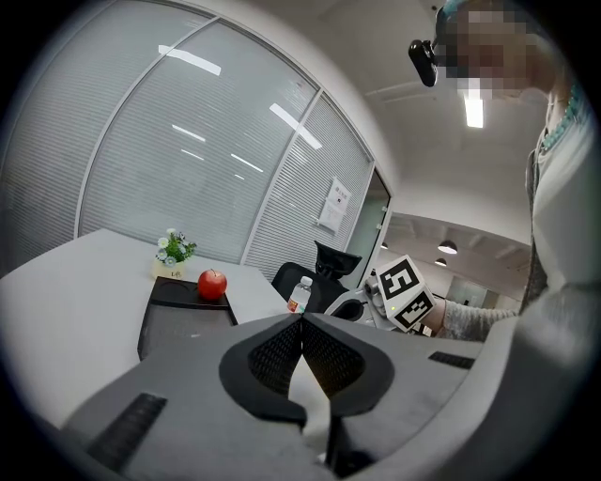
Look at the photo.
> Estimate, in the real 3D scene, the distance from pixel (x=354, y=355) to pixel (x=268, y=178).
The 3D distance between pixel (x=354, y=355) and pixel (x=268, y=178) comes to 101.7 centimetres.
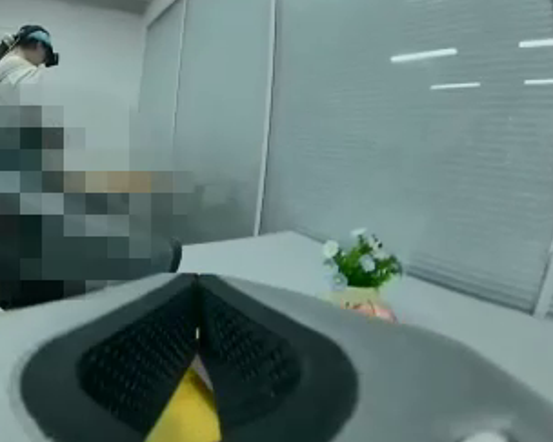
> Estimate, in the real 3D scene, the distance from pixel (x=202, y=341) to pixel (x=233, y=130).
The 3D distance between pixel (x=202, y=341) and pixel (x=233, y=130) comes to 147.0 centimetres.
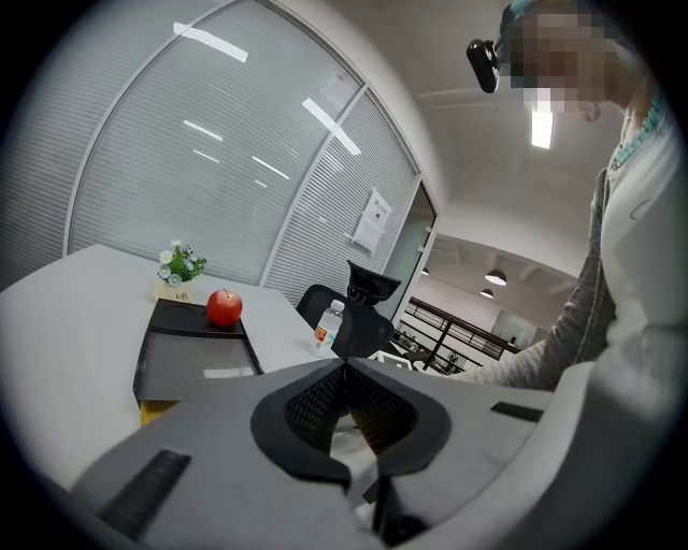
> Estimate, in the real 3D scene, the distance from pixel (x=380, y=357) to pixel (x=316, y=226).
The 3D distance between pixel (x=380, y=357) and pixel (x=316, y=226) comes to 93.8 centimetres.
